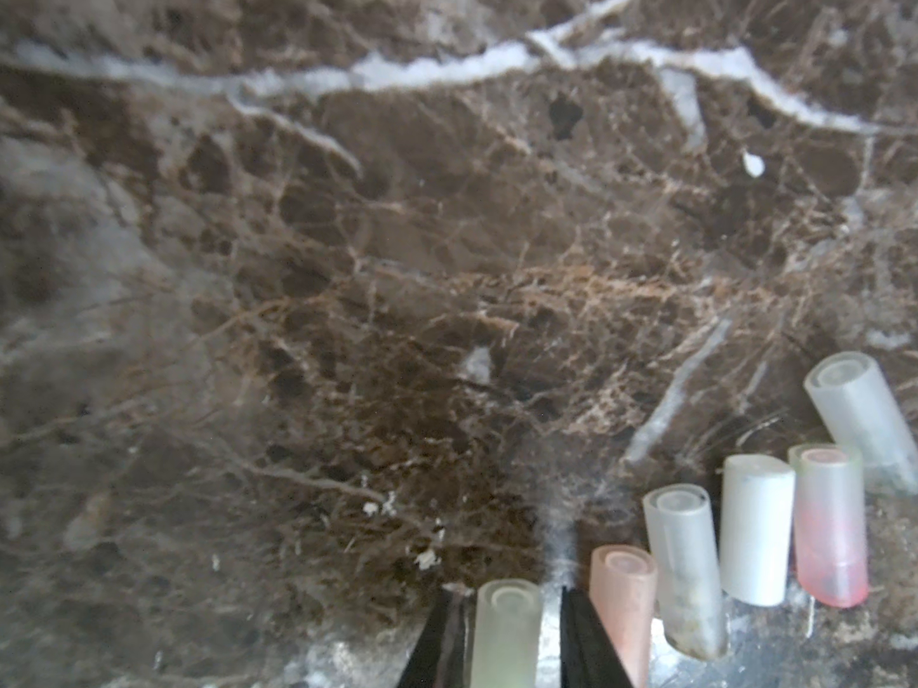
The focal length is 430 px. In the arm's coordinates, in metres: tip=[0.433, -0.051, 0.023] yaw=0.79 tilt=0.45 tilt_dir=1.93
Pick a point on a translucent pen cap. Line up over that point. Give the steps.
Translucent pen cap: at (845, 383)
Where the gripper would land: (509, 607)
Offset right in the picture ≈ 0.083 m
Offset up in the picture ≈ 0.047 m
Picture right, in the arm's axes = (cos(yaw), sin(yaw)) = (cos(0.79), sin(0.79)) = (0.704, 0.710)
Picture up, in the arm's axes = (-sin(yaw), cos(yaw)) = (-0.710, 0.704)
Move = offset right × picture right + offset up × picture up = 0.083 × (0.704, 0.710) + 0.047 × (-0.710, 0.704) = (0.025, 0.092) m
Goal = tip + move = (0.433, -0.051) + (0.025, 0.092) = (0.458, 0.041) m
Length of the move = √(0.025² + 0.092²) = 0.095 m
Lined up already (within 0.02 m)? 0.095 ≥ 0.02, so no
